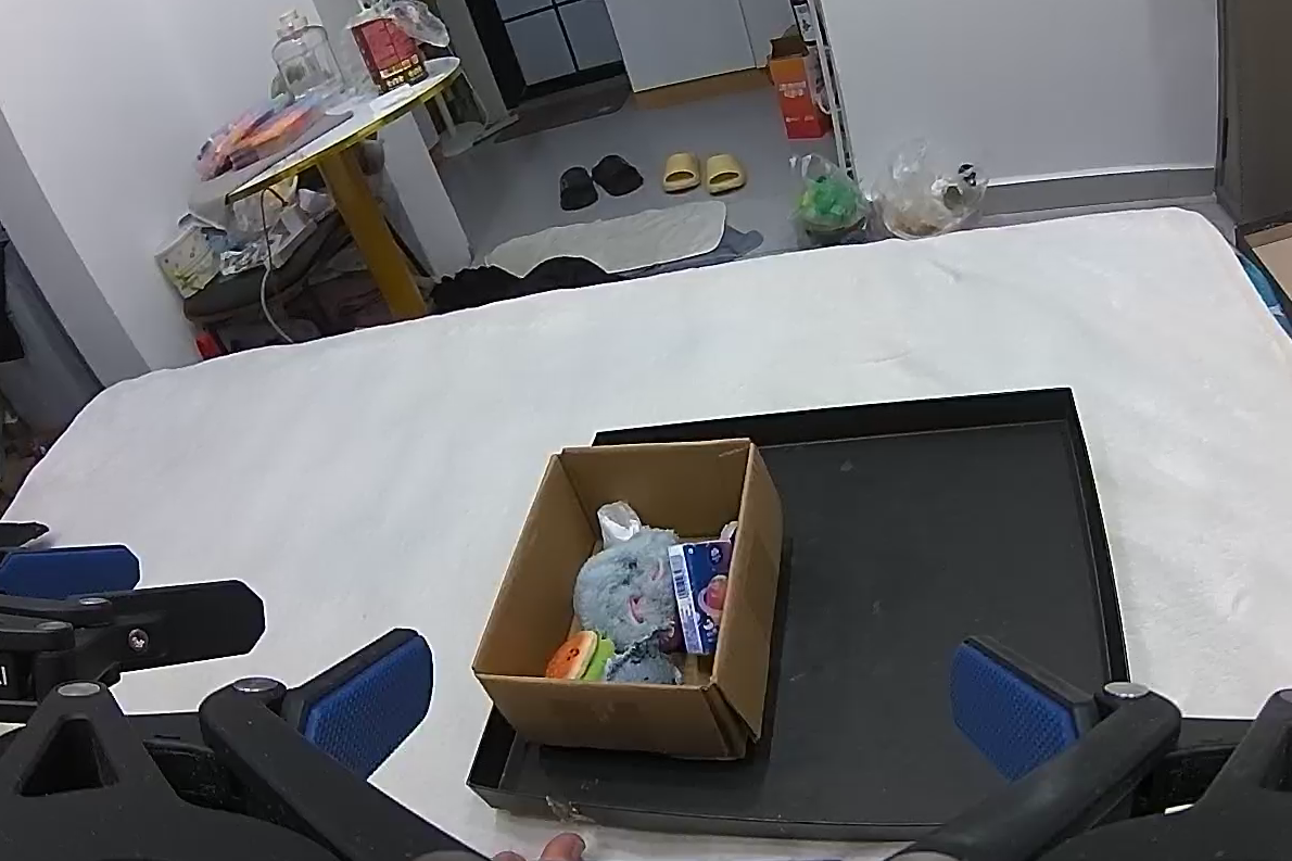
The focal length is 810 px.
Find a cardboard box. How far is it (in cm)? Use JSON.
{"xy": [694, 489], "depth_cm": 58.5}
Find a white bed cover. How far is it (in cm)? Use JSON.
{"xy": [362, 475], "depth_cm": 83.8}
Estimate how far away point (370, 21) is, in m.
1.17
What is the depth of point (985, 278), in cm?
80.0
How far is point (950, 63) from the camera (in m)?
1.55
